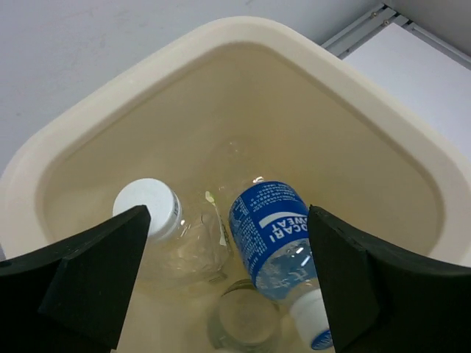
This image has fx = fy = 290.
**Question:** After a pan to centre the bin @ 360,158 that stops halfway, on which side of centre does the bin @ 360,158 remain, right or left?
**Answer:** right

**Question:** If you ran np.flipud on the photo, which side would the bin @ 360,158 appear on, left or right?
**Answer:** right

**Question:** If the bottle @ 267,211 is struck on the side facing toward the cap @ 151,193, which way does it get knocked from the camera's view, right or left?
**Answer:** right

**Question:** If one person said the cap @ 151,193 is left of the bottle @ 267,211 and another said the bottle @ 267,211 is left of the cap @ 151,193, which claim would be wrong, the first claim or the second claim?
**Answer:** the second claim

